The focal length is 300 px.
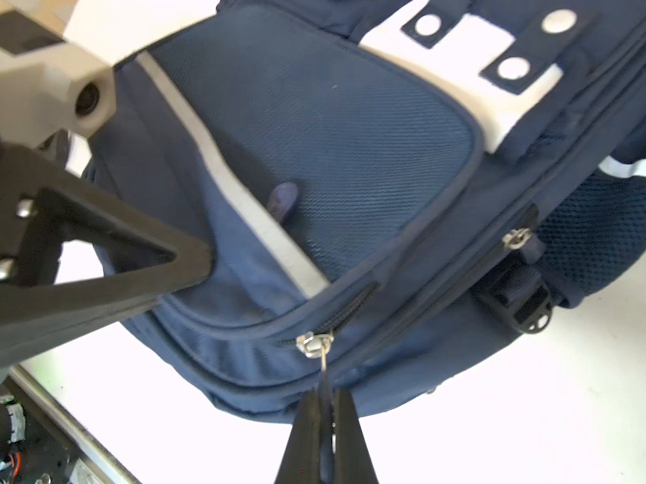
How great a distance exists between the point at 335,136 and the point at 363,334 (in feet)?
0.29

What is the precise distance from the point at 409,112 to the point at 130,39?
0.44m

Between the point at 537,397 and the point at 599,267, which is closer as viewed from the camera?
the point at 599,267

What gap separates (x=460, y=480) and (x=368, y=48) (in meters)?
0.28

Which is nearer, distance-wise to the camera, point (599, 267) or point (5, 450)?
point (599, 267)

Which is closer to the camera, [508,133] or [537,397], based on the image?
[508,133]

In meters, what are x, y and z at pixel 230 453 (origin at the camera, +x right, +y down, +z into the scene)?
(-0.082, 0.177, 0.266)

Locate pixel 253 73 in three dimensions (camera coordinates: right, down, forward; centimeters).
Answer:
(-4.2, -9.7, 17.9)

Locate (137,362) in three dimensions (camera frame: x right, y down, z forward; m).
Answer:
(-0.191, 0.116, 0.309)

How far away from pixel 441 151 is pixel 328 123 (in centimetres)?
5.6

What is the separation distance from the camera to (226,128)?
0.543ft

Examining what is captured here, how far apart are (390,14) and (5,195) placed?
20.6cm

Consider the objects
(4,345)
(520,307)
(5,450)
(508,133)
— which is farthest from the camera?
(5,450)

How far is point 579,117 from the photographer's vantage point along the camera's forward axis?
140mm

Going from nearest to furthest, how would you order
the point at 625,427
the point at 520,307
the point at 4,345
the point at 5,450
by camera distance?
the point at 4,345 < the point at 520,307 < the point at 625,427 < the point at 5,450

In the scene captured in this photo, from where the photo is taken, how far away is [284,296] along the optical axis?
11.5 cm

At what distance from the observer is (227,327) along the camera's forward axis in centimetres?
12.0

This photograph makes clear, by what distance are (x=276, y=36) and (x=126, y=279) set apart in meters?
0.16

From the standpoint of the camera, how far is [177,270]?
0.415 ft

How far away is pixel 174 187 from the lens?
0.510 ft

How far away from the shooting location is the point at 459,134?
0.13 metres

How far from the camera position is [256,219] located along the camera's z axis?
130mm

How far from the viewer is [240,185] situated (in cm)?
14.0
